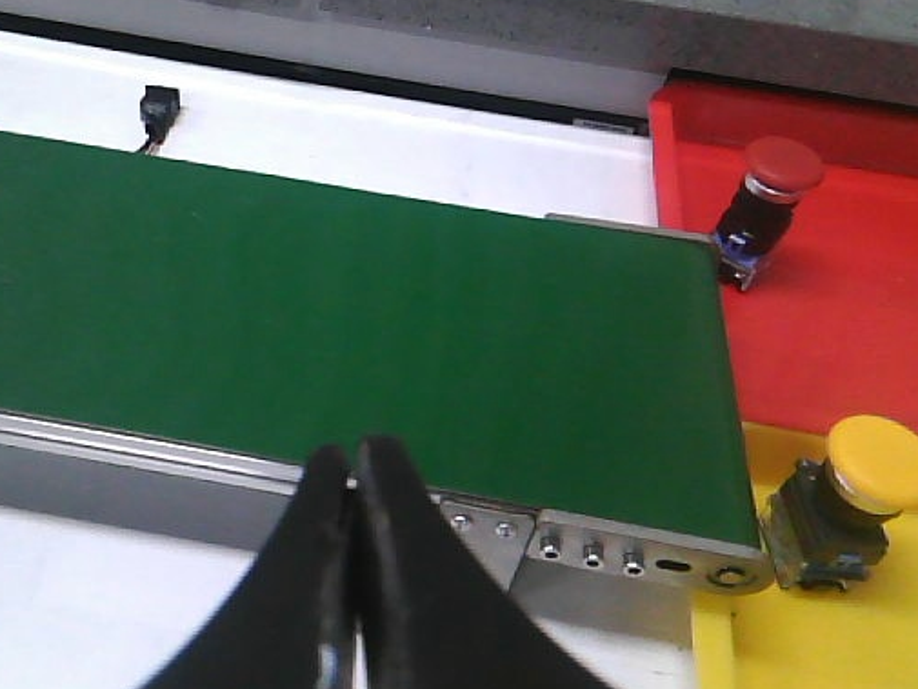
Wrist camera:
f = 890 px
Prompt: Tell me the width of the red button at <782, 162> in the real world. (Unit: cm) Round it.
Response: ~3 centimeters.

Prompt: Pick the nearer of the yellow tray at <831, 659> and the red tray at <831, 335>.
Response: The yellow tray.

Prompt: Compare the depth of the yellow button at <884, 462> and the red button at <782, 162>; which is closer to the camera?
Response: The yellow button.

